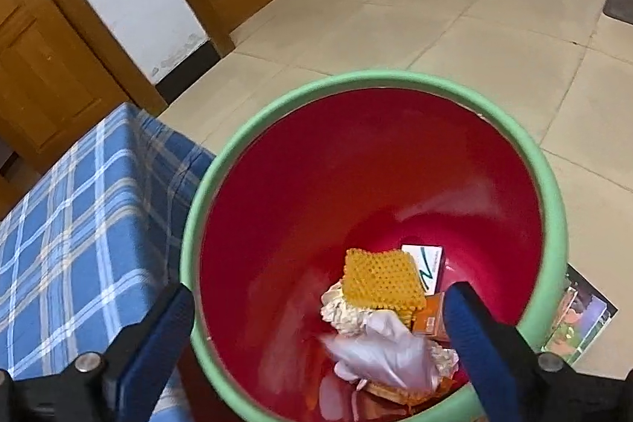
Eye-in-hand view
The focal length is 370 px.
width of the yellow sponge (millimeters)?
90 millimeters

Of the bin and the silvery plastic packet, which is a longer way from the camera?
the silvery plastic packet

